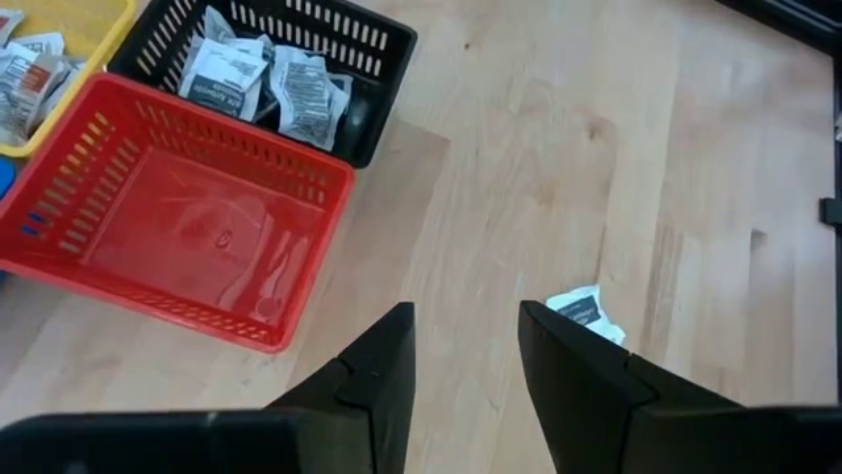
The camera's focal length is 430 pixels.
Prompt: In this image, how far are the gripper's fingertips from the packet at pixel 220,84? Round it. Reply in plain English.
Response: Measured from the fingertips, the packet at pixel 220,84 is 24 cm away.

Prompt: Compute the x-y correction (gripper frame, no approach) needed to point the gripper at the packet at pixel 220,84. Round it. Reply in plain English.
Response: Aligning the claw with the packet at pixel 220,84 in the gripper's own frame takes 14 cm to the left and 6 cm up.

